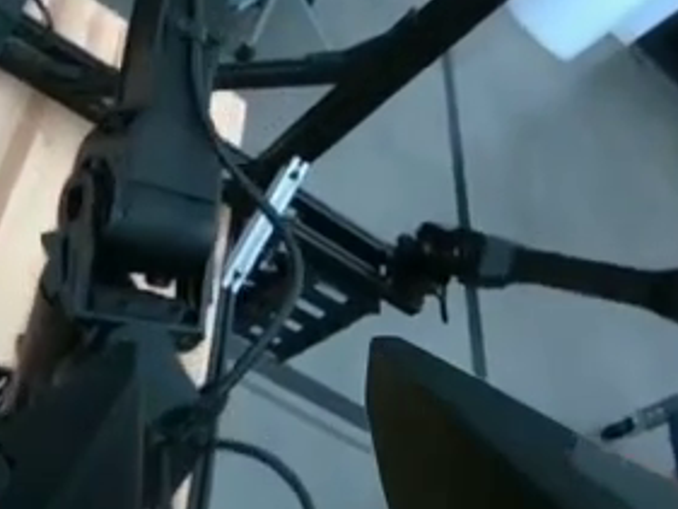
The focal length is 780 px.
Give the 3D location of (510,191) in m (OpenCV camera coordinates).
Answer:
(0.705, -0.270, 3.530)

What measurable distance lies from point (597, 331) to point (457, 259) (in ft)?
8.70

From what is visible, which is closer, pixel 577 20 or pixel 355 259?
pixel 355 259

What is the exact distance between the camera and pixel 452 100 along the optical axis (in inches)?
143.15

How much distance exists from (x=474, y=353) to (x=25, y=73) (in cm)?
217.5

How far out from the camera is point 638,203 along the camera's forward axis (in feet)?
14.87

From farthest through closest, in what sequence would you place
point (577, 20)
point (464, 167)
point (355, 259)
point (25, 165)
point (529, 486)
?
point (577, 20) > point (464, 167) > point (355, 259) > point (25, 165) > point (529, 486)

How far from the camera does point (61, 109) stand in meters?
0.75

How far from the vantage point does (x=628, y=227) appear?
14.011 ft

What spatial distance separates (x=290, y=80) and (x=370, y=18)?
98.66 inches

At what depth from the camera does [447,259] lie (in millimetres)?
944

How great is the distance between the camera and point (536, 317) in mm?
3129

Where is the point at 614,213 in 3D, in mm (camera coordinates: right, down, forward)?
(1341, -209, 4243)

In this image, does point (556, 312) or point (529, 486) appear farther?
point (556, 312)

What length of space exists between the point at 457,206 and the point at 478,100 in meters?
0.85

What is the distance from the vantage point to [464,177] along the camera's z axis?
10.860 feet

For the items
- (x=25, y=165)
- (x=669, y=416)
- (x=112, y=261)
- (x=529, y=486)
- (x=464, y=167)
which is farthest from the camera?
(x=464, y=167)

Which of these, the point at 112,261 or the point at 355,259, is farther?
the point at 355,259

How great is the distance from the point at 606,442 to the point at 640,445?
13.5cm

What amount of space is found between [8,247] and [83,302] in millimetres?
319

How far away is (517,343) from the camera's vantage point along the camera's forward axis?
2928 millimetres

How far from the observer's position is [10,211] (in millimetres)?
648

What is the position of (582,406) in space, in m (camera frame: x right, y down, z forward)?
(0.844, 0.540, 3.013)
